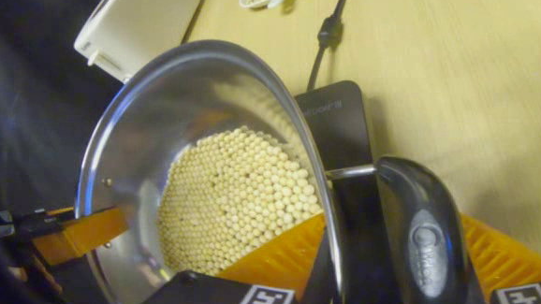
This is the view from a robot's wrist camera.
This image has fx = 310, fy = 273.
the surface at x=455, y=130 range from camera: 19.9 centimetres
measured distance the surface at x=315, y=299 to the surface at x=433, y=2: 30.9 centimetres
the surface at x=433, y=2 depth value: 23.5 centimetres
dist the surface at x=498, y=220 to the surface at x=204, y=233: 21.9 centimetres
direct distance the surface at x=455, y=130–the surface at x=380, y=140: 6.3 centimetres
